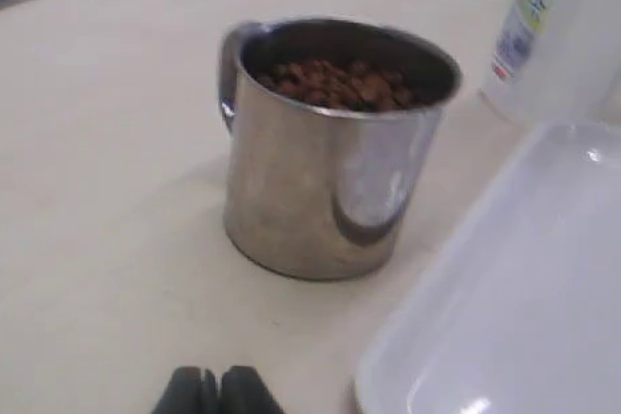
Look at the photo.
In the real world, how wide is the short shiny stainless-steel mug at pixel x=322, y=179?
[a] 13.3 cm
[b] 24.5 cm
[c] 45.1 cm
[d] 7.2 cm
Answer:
d
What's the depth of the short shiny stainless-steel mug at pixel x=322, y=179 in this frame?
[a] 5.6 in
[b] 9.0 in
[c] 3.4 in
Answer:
b
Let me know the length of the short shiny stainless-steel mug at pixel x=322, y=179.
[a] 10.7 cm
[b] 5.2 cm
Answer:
a
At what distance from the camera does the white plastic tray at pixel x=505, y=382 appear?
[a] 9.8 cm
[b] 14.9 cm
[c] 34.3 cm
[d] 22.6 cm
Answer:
d
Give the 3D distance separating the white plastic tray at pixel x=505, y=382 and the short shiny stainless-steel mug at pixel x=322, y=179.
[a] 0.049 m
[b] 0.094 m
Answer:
b
